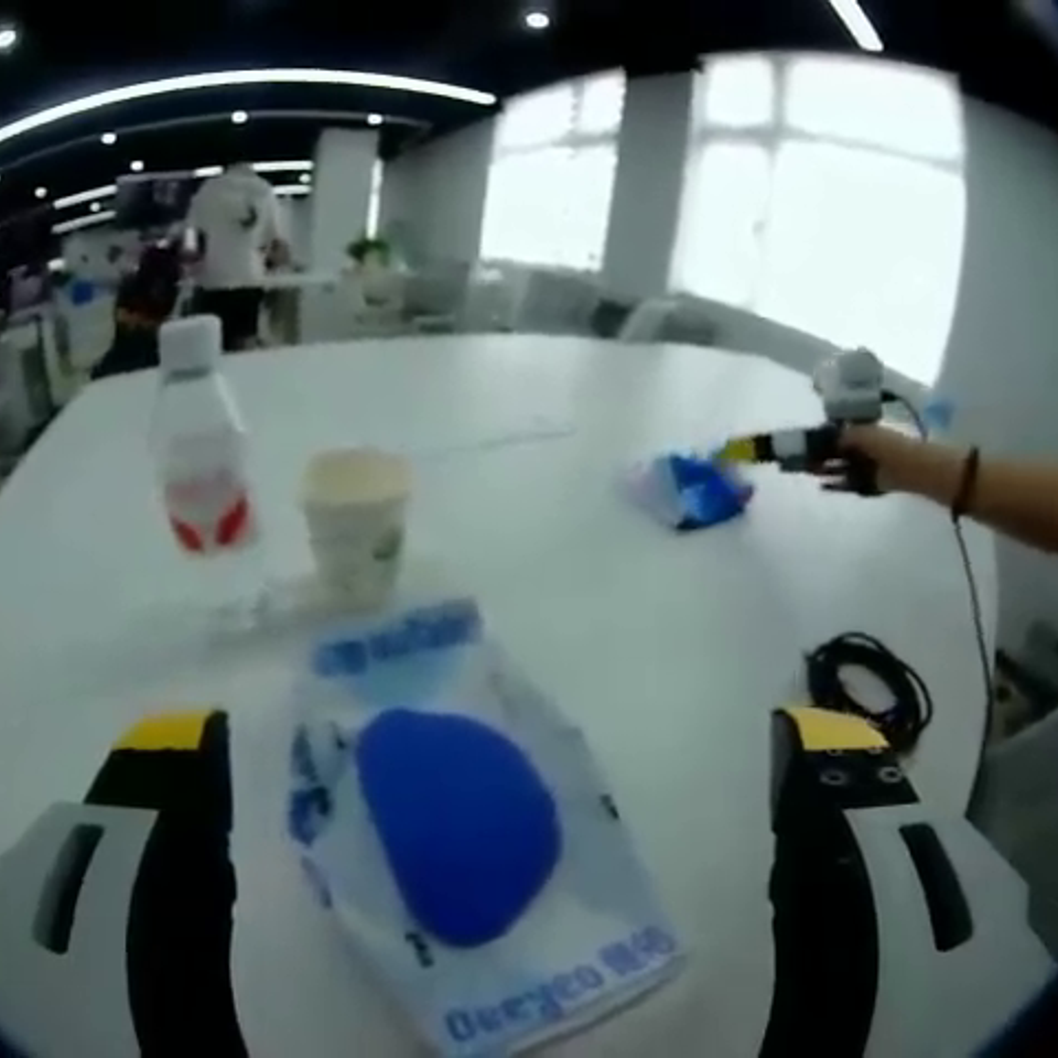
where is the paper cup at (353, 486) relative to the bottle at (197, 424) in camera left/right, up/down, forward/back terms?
right by 0.058 m, down by 0.025 m, forward by 0.073 m
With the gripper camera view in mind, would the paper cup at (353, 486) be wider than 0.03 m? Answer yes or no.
yes
